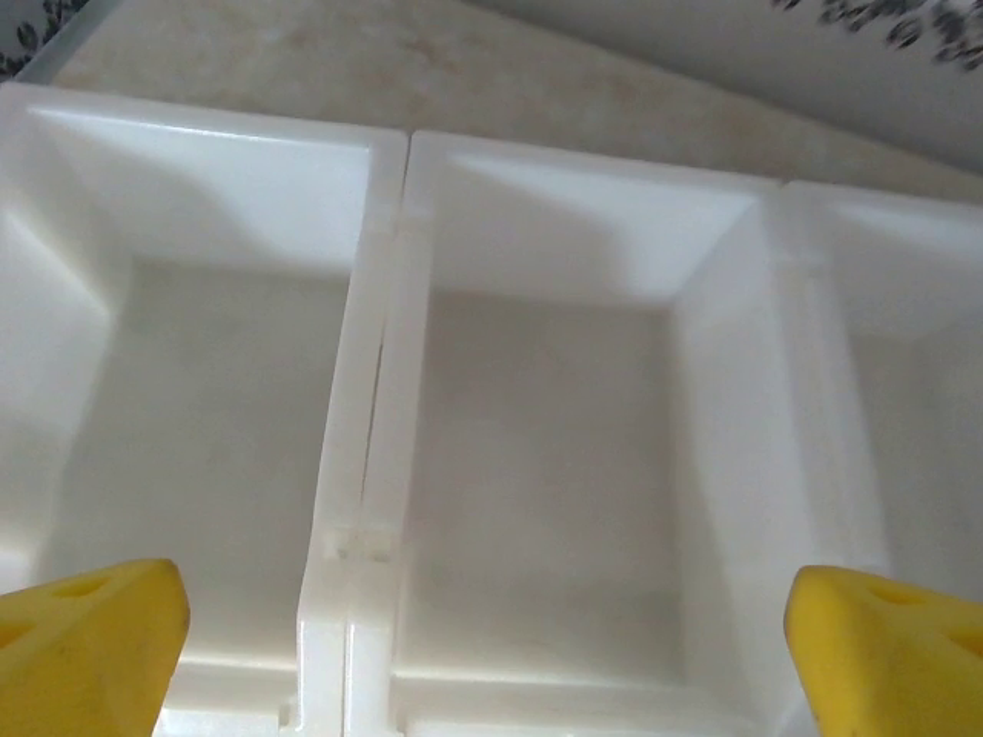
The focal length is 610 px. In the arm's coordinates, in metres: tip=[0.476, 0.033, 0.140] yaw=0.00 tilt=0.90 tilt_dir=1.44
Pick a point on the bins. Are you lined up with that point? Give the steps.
Bins: pixel (364, 432)
Going straight down, the gripper lands at: (427, 625)
Error right in the picture ≈ -0.023 m
Error up in the picture ≈ 0.042 m
Picture right, in the arm's axes = (cos(yaw), sin(yaw)) = (cos(0.00), sin(0.00)) = (1.000, 0.000)
Picture up, in the arm's axes = (-sin(yaw), cos(yaw)) = (0.000, 1.000)
Move = error right × picture right + error up × picture up = -0.023 × (1.000, 0.000) + 0.042 × (0.000, 1.000) = (-0.023, 0.042) m
New position = tip + move = (0.476, 0.033) + (-0.023, 0.042) = (0.453, 0.075) m
Length of the move = √((-0.023)² + 0.042²) = 0.048 m
Lined up (within 0.02 m)? 0.048 ≥ 0.02, so no
